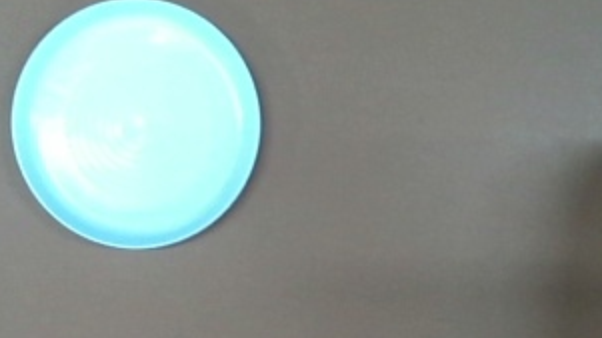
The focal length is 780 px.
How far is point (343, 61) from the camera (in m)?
0.593
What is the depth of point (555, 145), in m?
0.600
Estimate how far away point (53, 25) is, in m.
0.588
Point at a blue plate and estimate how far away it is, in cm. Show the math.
Position in the image: (137, 101)
Opposite edges: (47, 34), (224, 211)
Apparent size = √((224 - 47)² + (211 - 34)²) = 250 px
Real size ≈ 18.5 cm
Distance = focal length × real size / apparent size = 780 × 18.5 / 250 = 57.7 cm
